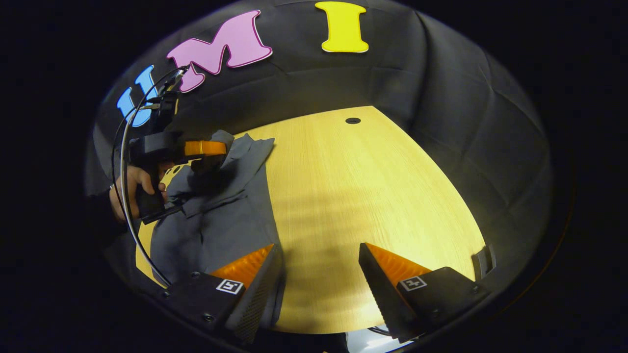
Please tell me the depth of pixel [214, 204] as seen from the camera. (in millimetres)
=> 334 mm
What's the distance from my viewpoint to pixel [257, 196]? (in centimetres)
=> 33 cm
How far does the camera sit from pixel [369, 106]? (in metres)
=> 0.61 m
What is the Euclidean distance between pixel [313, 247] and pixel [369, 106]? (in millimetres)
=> 681 mm
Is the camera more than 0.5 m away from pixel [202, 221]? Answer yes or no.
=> no
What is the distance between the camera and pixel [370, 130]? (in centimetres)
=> 47 cm
